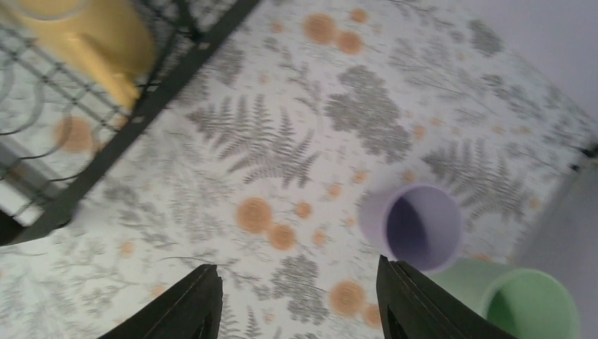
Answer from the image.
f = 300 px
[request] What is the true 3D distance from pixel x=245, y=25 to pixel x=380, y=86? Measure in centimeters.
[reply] Around 18.0 cm
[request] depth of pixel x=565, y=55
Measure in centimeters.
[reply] Around 36.9 cm
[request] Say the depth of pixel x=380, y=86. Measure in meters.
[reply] Around 0.378 m
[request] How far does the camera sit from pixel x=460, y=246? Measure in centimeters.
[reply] Around 26.0 cm
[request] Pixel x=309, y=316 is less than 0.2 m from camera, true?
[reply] Nope
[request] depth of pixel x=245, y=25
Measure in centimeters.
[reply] Around 35.9 cm
